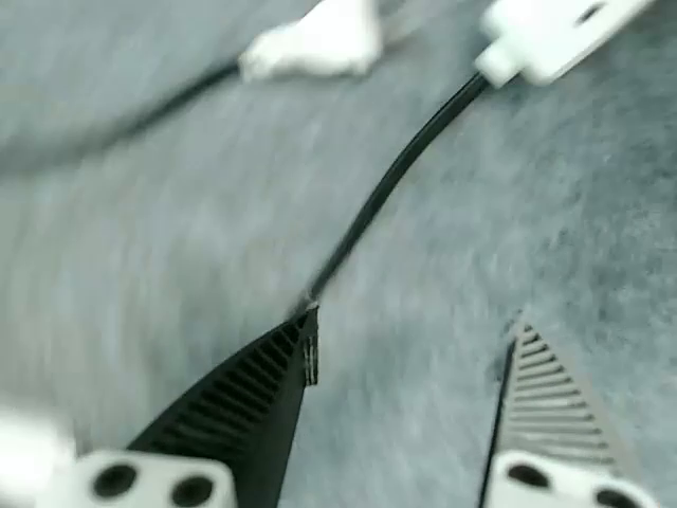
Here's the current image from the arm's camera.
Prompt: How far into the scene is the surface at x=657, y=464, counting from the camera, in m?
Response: Estimated at 0.194 m.

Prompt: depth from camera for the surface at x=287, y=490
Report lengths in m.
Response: Looks like 0.220 m.

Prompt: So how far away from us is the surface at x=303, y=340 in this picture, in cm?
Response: 12.0 cm, roughly.

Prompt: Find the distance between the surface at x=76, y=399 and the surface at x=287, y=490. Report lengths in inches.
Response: Roughly 4.1 in.

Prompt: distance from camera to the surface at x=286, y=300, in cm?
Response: I'd say 18.7 cm.

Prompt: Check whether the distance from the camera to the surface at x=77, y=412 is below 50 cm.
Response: Yes

